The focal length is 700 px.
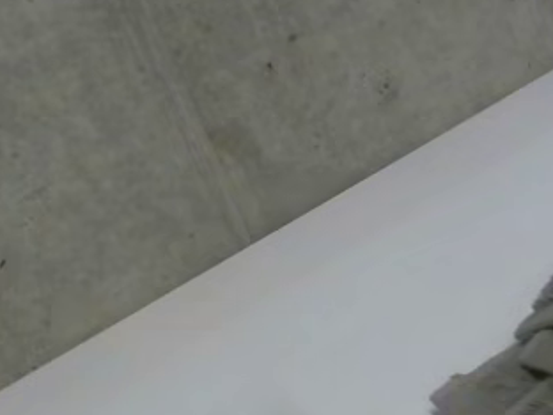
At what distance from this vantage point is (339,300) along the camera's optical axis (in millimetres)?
483

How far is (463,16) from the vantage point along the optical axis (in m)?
0.775

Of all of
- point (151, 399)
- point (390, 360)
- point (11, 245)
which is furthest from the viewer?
point (11, 245)

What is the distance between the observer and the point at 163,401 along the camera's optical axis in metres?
0.459

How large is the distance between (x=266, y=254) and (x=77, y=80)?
9.35 inches

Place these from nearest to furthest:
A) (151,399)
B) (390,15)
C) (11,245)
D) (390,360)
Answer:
(390,360), (151,399), (11,245), (390,15)

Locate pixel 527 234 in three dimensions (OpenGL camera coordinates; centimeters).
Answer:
(16.0, -1.7, -44.6)

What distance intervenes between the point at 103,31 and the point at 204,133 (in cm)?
13.6

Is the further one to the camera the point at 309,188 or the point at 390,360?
the point at 309,188

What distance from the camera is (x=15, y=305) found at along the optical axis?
25.03 inches

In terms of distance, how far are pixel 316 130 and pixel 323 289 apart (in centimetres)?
25.5

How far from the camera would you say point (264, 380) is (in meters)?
0.425

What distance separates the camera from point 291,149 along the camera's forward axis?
71.6cm

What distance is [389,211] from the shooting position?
0.607 meters

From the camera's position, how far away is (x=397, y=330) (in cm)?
40.6

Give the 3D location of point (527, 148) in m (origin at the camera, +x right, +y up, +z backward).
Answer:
(0.217, 0.052, -0.598)

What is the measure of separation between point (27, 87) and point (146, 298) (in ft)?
0.740

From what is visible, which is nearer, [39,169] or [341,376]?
[341,376]

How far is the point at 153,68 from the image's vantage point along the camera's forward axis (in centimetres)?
65.9

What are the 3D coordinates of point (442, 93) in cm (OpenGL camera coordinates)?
(18.6, 12.9, -77.5)

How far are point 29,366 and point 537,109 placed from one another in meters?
0.546

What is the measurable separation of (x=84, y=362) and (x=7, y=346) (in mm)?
86

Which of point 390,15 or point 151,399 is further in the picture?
point 390,15
